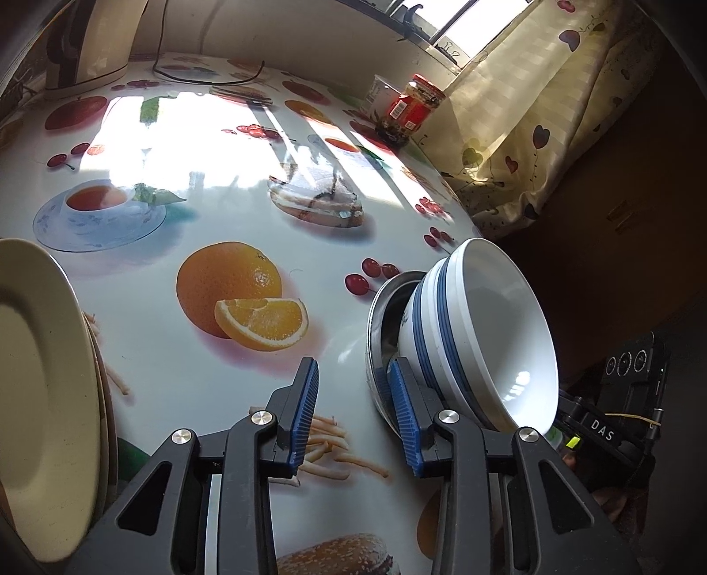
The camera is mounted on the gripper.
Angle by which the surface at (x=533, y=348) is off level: 62°
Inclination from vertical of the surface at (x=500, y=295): 31°
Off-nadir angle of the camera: 46°
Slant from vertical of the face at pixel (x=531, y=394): 28°
